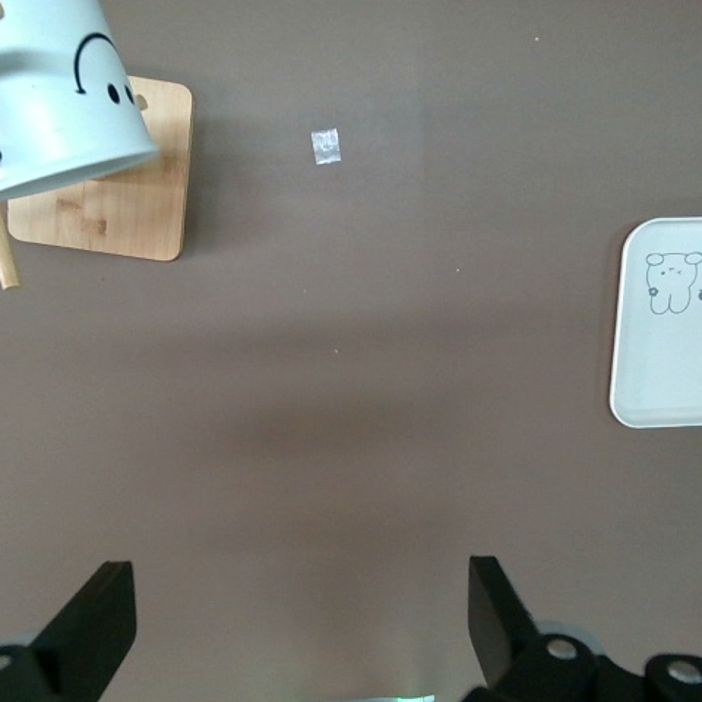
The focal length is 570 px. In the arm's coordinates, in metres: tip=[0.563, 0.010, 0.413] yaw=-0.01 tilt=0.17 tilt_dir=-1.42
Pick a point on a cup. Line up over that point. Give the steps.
Cup: pixel (35, 98)
Going straight down, the gripper lands at: (319, 314)
Offset right in the picture ~ -0.122 m
Offset up in the picture ~ 0.153 m
Picture right, in the arm's axes = (cos(yaw), sin(yaw)) = (cos(-0.01), sin(-0.01)) = (1.000, -0.010)
Picture up, in the arm's axes = (-sin(yaw), cos(yaw)) = (0.010, 1.000)
Move = offset right * picture right + offset up * picture up = -0.122 * (1.000, -0.010) + 0.153 * (0.010, 1.000) = (-0.120, 0.154) m
Goal = tip + move = (0.563, 0.010) + (-0.120, 0.154) = (0.443, 0.164) m
Length of the move = sqrt((-0.120)**2 + 0.154**2) = 0.195 m
Lined up already (within 0.02 m)? 0.195 >= 0.02, so no
